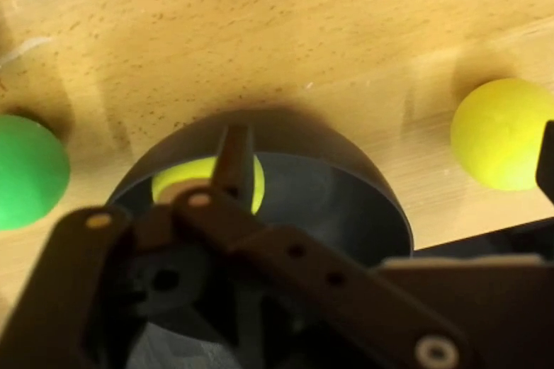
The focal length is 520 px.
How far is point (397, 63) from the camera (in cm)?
28.2
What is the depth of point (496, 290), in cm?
8.7
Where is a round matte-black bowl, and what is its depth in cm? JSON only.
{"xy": [326, 205], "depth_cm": 34.1}
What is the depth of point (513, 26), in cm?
27.1
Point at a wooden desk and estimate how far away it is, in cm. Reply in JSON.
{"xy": [319, 33], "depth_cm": 27.0}
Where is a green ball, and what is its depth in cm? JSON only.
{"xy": [3, 172], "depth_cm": 26.3}
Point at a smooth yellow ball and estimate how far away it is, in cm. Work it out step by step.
Position in the image: (494, 132)
Edges: (480, 183), (527, 80)
Size in pixels = √((527 - 480)² + (183 - 80)²) = 113 px
Actual size ≈ 6.1 cm
Depth = focal length × actual size / size in pixels = 520 × 6.1 / 113 = 28.1 cm
